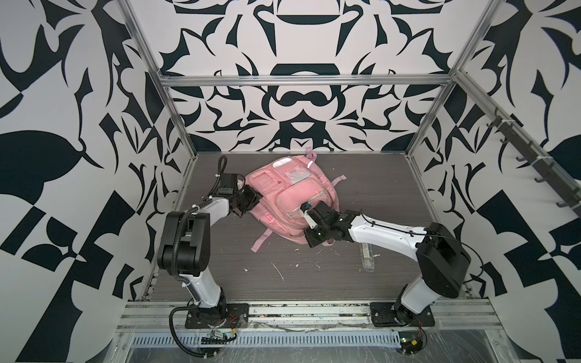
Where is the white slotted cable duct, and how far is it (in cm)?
(192, 341), 71.3 cm
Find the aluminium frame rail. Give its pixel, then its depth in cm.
(142, 316), 76.6 cm
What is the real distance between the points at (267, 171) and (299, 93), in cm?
37.7
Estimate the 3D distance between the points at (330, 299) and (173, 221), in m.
0.59
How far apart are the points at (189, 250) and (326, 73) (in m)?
0.84
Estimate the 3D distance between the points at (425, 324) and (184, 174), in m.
1.20
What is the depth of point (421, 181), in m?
1.19
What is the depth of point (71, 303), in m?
0.58
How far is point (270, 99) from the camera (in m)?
1.05
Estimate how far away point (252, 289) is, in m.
0.81
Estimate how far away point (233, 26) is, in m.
0.82
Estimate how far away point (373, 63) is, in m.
0.92
